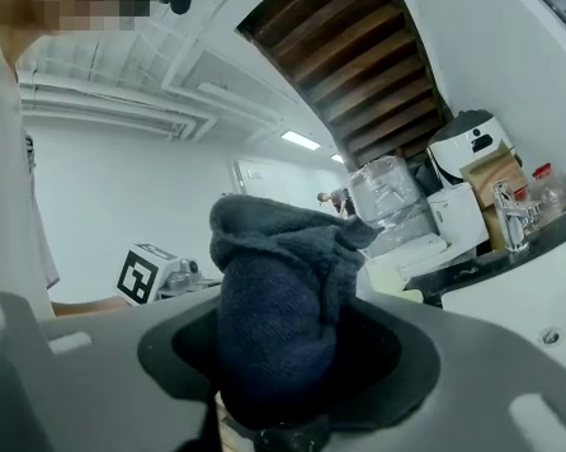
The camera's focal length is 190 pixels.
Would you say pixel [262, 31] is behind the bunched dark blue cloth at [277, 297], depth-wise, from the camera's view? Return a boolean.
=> true
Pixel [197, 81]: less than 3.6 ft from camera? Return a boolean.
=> false
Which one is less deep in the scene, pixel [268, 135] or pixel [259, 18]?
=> Pixel [259, 18] is closer.
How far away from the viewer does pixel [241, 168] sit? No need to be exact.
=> It's 9 ft away.
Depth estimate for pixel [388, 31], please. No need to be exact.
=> Roughly 3 ft from the viewpoint.
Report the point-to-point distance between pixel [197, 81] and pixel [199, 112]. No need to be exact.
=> Straight line: 1 ft.
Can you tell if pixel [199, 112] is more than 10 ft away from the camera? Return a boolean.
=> false
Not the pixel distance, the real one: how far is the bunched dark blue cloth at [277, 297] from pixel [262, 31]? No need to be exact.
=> My estimate is 6 ft.
